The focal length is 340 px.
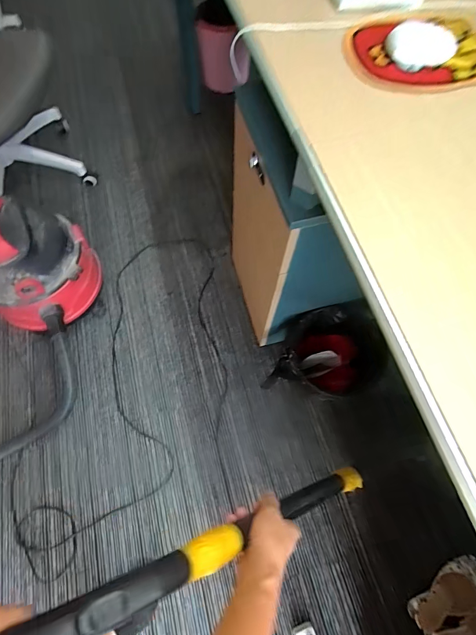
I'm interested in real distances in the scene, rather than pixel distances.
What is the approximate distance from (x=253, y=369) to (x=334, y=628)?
26.67 inches

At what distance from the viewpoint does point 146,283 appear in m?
1.25

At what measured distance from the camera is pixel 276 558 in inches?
14.84

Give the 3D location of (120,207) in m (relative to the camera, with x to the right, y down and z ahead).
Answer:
(-0.470, -0.439, 1.327)

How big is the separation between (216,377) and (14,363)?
2.219ft

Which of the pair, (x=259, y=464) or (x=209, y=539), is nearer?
(x=209, y=539)

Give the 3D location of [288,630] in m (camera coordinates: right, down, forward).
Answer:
(0.122, 0.776, 0.877)

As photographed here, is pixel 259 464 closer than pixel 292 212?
No

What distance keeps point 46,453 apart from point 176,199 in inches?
41.22

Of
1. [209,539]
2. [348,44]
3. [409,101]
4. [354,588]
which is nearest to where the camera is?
[209,539]

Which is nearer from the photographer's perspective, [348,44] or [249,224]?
[348,44]

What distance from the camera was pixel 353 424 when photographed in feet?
3.41

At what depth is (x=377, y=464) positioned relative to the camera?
40.54 inches

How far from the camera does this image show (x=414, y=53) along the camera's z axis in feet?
1.75

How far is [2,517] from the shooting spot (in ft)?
3.06

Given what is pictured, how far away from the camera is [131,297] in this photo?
1236mm

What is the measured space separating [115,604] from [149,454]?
769 millimetres

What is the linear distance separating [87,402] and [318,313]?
2.489 feet

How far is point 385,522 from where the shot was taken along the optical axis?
99.1 centimetres

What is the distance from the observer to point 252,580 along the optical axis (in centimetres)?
35.2

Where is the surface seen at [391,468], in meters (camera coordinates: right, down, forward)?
(0.436, 0.432, 1.017)

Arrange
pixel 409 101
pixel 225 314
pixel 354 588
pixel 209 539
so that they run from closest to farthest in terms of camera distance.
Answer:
pixel 209 539, pixel 409 101, pixel 354 588, pixel 225 314

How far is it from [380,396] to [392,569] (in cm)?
43.9
